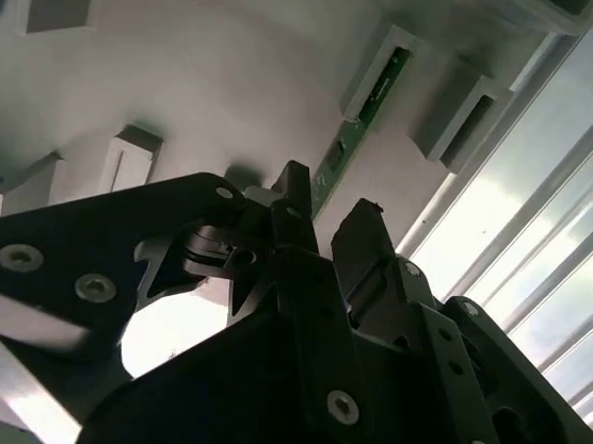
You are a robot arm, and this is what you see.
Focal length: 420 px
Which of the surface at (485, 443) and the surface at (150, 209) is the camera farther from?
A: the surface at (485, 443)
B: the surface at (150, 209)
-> B
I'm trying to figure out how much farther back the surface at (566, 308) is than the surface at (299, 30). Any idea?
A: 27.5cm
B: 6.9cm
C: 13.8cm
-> B
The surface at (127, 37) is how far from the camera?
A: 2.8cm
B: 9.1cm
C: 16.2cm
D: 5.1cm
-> C
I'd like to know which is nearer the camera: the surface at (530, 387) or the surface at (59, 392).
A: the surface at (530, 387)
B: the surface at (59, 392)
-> B
